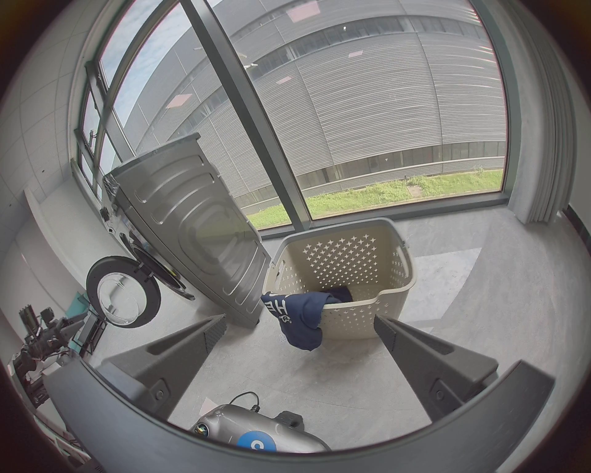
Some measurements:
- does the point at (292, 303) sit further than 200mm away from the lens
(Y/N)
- Y
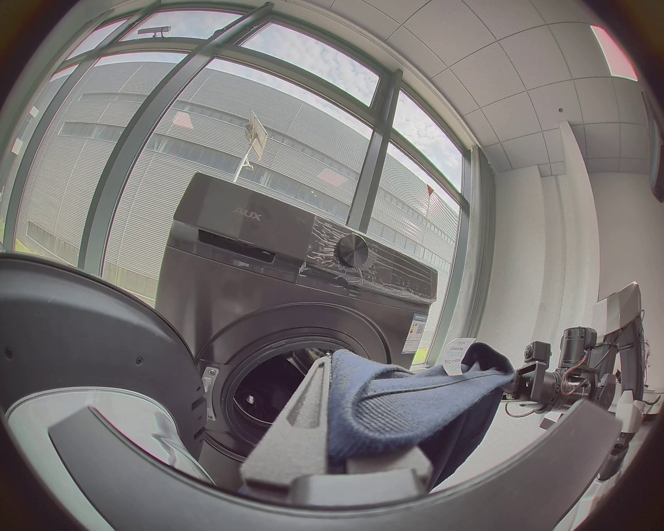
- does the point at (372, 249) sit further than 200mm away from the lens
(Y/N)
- Y
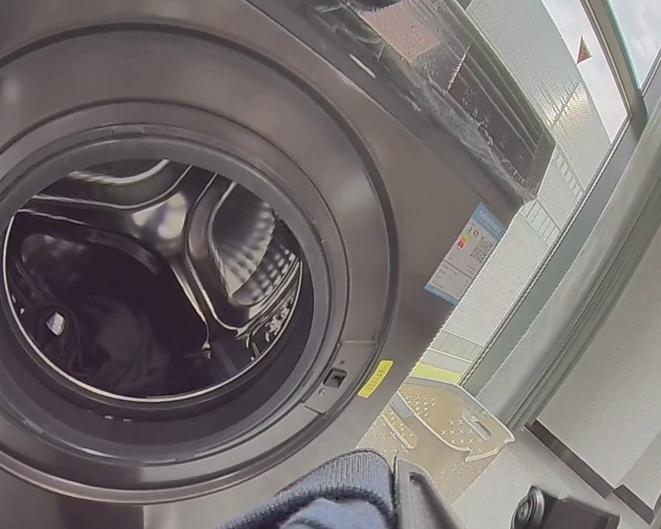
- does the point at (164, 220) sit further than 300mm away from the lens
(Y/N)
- Y
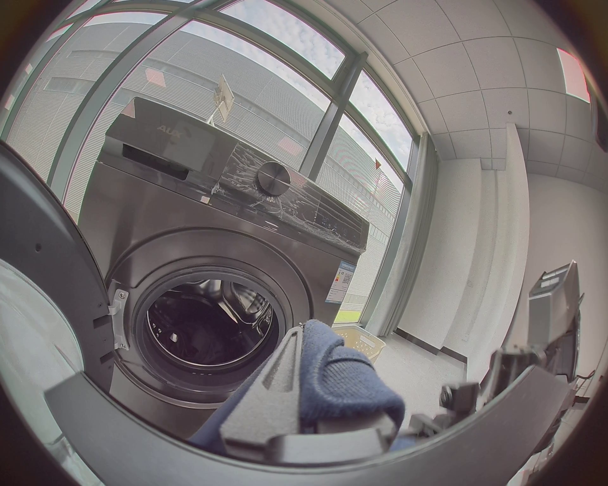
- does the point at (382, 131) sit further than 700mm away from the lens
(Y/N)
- Y
